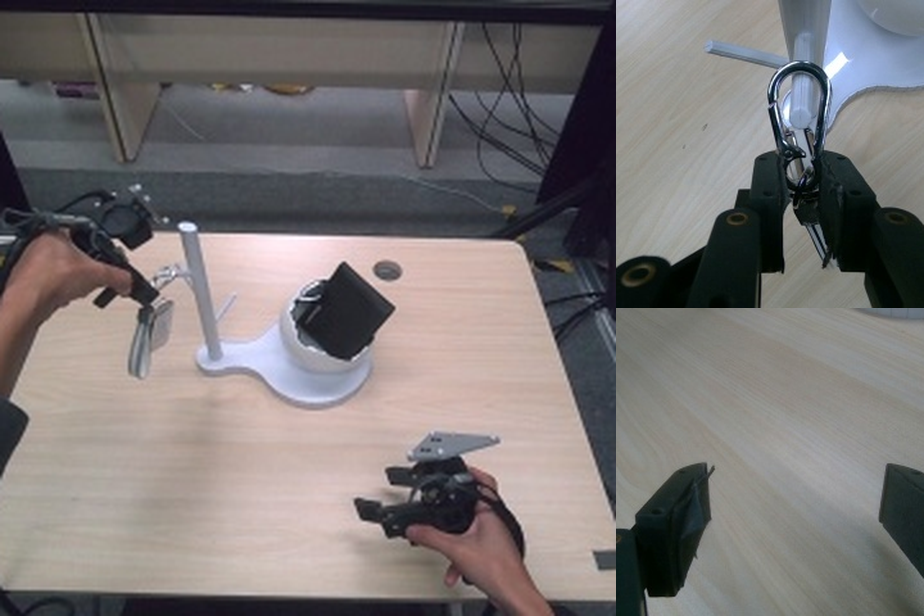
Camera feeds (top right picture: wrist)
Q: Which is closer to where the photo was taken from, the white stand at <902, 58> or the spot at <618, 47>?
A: The white stand at <902, 58> sits closer.
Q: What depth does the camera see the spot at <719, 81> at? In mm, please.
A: The spot at <719, 81> sits about 326mm away.
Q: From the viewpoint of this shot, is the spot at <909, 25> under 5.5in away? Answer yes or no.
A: no
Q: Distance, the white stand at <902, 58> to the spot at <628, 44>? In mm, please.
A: Approximately 322mm.
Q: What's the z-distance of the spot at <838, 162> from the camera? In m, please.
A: It's roughly 0.097m from the lens.
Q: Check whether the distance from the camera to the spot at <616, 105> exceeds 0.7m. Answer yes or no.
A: no
